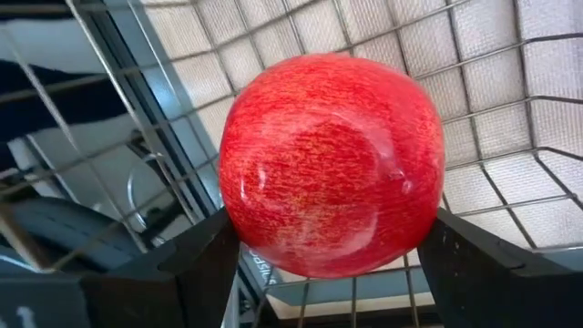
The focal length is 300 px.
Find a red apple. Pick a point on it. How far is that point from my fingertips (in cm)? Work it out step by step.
Where the fingertips would meet: pixel (321, 215), depth ≈ 10.9 cm
Red apple: pixel (332, 144), depth ≈ 7.0 cm
Forward = object depth − fingertip depth = 7.0 − 10.9 = -3.9 cm
Right of the fingertips ≈ -0.1 cm
Down from the fingertips ≈ -2.4 cm
Distance = √(forward² + right² + down²) = √((-3.9)² + (-0.1)² + (-2.4)²) = 4.6 cm
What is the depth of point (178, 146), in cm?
22.9
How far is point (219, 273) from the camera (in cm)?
8.3
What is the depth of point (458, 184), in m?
0.18
